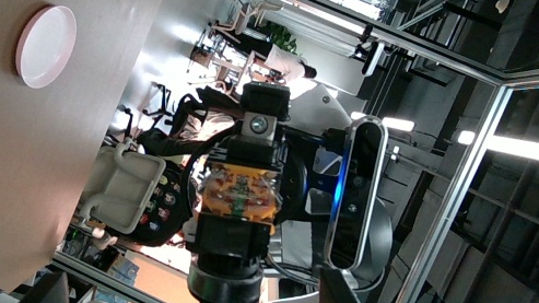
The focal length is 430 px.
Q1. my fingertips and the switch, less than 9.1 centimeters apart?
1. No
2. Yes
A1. 1

